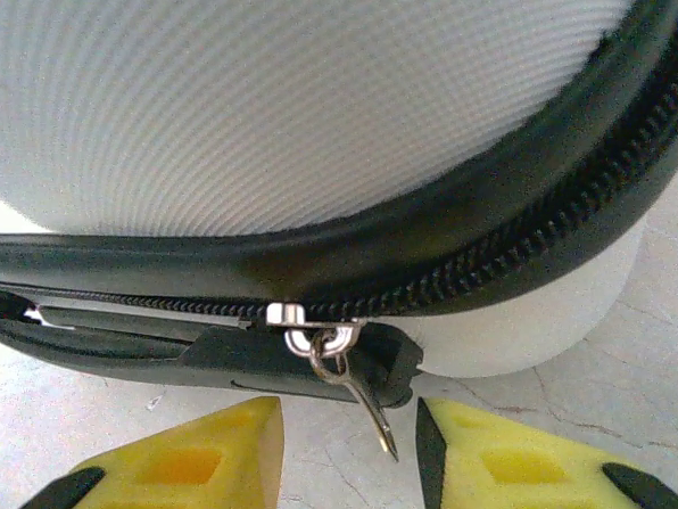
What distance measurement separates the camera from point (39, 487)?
8.39 inches

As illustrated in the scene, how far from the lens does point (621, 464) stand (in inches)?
2.51

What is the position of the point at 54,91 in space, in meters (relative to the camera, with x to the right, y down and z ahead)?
(-0.030, -0.017, 0.048)

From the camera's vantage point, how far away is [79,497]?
58 mm

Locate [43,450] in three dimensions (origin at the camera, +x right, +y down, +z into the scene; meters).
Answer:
(-0.148, 0.098, 0.225)

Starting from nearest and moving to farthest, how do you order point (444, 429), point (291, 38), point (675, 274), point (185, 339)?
point (291, 38) < point (444, 429) < point (185, 339) < point (675, 274)

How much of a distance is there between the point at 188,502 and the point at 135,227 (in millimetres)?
38

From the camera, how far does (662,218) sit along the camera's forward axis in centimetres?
15.2

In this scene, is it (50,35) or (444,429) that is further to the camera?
(444,429)

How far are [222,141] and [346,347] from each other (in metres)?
0.034

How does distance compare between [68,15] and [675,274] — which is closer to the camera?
[68,15]

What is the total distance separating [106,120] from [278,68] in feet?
0.070

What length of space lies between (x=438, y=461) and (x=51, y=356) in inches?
5.32

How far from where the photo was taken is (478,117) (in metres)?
0.046

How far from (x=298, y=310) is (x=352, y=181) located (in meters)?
0.022

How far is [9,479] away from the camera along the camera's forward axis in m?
0.224

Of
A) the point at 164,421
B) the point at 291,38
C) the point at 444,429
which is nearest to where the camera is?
the point at 291,38

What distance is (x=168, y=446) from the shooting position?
0.071m

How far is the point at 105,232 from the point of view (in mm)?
69

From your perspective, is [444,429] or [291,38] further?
[444,429]

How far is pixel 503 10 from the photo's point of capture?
41mm

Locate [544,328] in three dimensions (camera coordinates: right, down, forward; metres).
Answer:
(0.046, 0.017, 0.099)

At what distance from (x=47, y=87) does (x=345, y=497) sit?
0.484 ft
